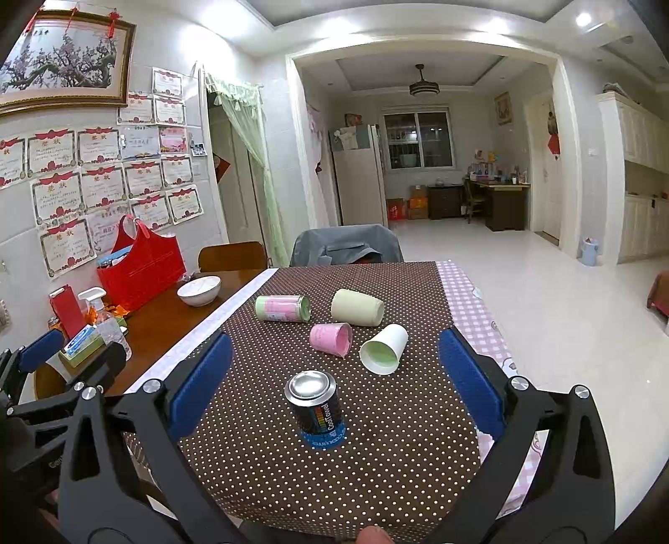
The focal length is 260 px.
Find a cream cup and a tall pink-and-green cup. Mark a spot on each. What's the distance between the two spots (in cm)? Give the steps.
Cream cup: at (357, 307), depth: about 55.5 cm
Tall pink-and-green cup: at (282, 309), depth: about 61.0 cm
Gap in the image plane: about 17.7 cm
Depth gap = 61.0 - 55.5 = 5.5 cm
Distance = sqrt(gap in the image plane^2 + depth gap^2) = sqrt(17.7^2 + 5.5^2) = 18.5 cm
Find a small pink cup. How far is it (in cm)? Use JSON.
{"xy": [330, 338], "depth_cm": 47.3}
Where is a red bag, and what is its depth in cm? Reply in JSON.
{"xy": [140, 268], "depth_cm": 84.3}
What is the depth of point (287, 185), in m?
2.525
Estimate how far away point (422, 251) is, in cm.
309.4
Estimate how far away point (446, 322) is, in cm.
52.8
